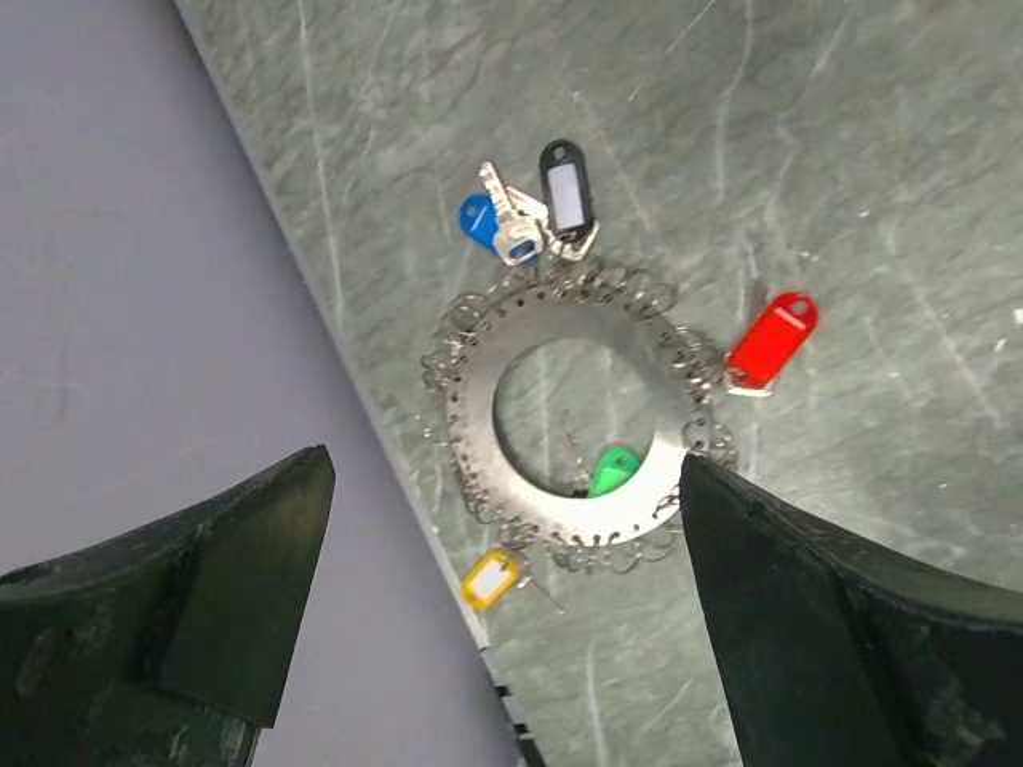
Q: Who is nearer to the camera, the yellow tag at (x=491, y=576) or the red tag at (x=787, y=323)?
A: red tag
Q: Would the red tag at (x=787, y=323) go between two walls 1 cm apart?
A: no
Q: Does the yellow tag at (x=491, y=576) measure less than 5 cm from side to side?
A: yes
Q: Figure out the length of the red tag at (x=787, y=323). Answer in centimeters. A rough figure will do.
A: 5
